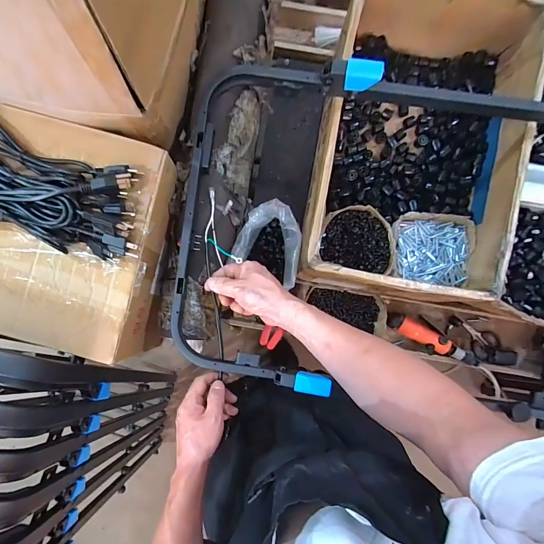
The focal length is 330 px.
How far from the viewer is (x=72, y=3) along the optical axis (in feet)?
1.070

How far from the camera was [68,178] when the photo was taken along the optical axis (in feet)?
1.592

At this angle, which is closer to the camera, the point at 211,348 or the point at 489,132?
the point at 489,132

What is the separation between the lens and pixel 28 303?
0.471 m

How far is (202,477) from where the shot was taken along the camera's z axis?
43.6cm

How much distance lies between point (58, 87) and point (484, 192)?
30.80 inches

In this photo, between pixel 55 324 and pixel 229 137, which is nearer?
pixel 55 324

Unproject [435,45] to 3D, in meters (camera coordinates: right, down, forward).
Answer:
(0.336, -0.464, 0.808)

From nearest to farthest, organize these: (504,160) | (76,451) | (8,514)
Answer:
(8,514) < (76,451) < (504,160)

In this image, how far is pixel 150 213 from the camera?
0.501m

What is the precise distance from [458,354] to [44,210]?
2.823 ft

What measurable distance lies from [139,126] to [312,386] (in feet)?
1.573

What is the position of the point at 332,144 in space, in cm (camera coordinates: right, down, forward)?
(9.9, -21.0, 61.6)

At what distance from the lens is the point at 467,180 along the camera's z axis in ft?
2.536

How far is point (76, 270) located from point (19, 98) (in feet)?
0.813

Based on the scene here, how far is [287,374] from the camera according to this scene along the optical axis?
1.637ft

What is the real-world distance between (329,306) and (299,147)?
1.248 feet

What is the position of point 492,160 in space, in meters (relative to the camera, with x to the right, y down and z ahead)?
(0.446, -0.217, 0.764)

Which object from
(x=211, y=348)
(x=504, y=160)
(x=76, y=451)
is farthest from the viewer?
(x=211, y=348)

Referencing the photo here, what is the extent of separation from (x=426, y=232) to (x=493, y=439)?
1.628 ft

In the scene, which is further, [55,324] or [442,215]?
[442,215]

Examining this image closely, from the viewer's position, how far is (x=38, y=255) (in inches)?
19.10

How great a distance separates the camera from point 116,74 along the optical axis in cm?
41.1
